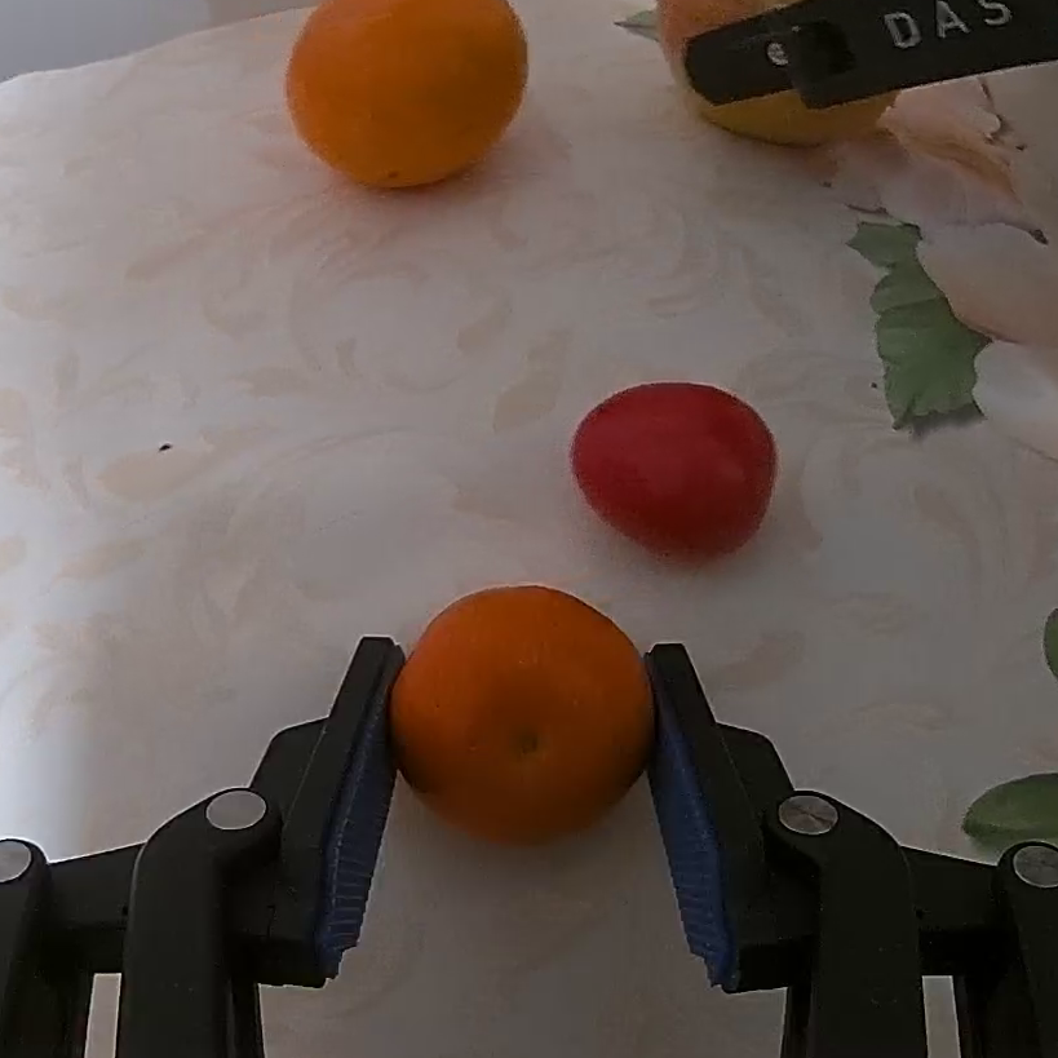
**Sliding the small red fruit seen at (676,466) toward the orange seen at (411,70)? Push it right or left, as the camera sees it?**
left

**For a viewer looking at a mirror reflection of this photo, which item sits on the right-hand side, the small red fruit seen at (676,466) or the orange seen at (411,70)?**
the orange

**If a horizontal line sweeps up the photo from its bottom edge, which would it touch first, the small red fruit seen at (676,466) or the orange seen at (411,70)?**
the small red fruit

